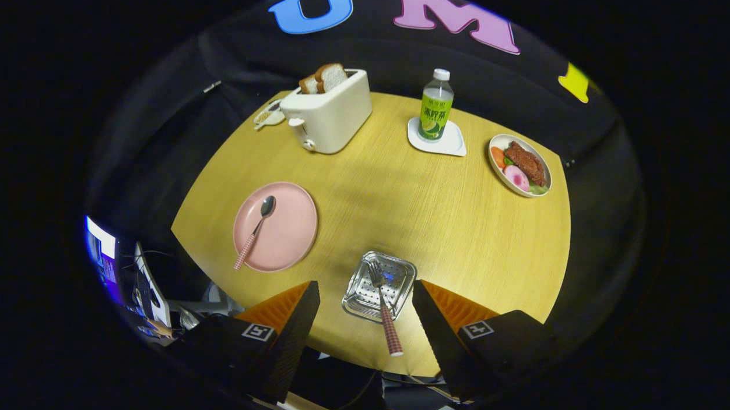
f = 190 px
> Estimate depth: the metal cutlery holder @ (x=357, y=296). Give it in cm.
About 27.6 centimeters.
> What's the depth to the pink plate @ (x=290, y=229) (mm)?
About 352 millimeters.
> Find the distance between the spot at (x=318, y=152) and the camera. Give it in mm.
About 443 millimeters.
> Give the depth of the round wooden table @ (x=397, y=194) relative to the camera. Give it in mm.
About 366 millimeters.
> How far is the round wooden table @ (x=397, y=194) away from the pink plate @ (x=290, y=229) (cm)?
About 22.5 centimeters.
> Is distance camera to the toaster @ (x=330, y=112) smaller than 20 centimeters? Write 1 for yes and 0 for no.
0
